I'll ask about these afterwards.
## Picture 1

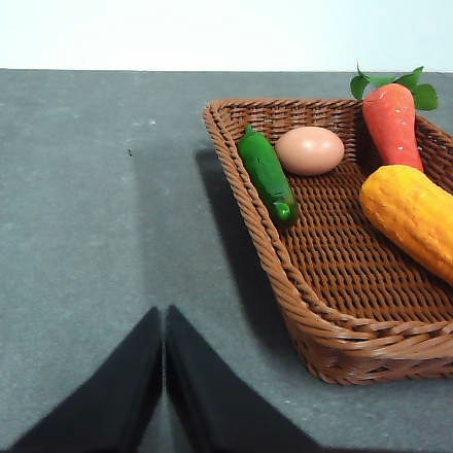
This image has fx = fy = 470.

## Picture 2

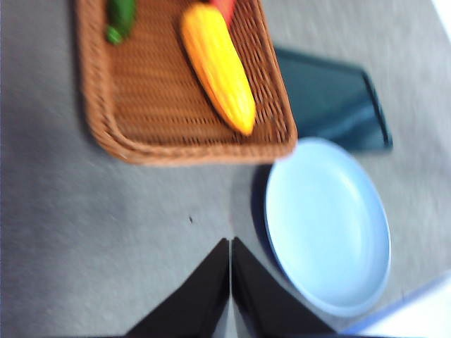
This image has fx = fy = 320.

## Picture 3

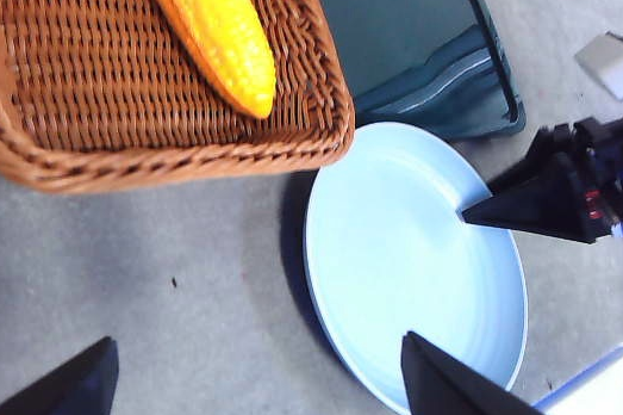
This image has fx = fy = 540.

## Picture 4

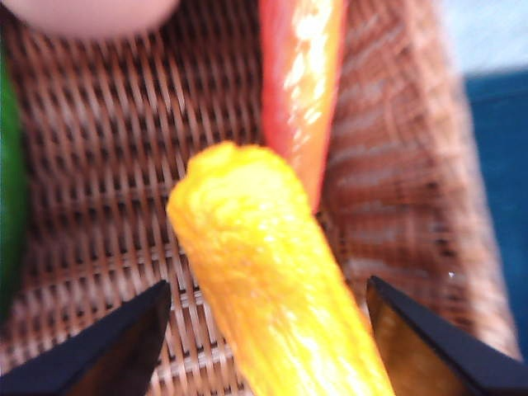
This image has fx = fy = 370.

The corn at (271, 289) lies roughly 1.1 cm from the fingertips.
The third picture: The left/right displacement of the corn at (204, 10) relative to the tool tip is 3.2 cm to the left.
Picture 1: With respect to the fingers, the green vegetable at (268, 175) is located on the right.
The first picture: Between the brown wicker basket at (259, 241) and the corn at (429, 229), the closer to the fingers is the brown wicker basket.
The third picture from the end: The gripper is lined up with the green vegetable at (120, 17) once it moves 10.0 cm to the left and 9.8 cm up.
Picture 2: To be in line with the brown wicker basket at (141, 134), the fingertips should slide 8.3 cm to the left.
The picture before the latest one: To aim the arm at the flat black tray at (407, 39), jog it 12.3 cm to the right and 5.2 cm up.
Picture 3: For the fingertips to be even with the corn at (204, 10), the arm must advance 20.9 cm.
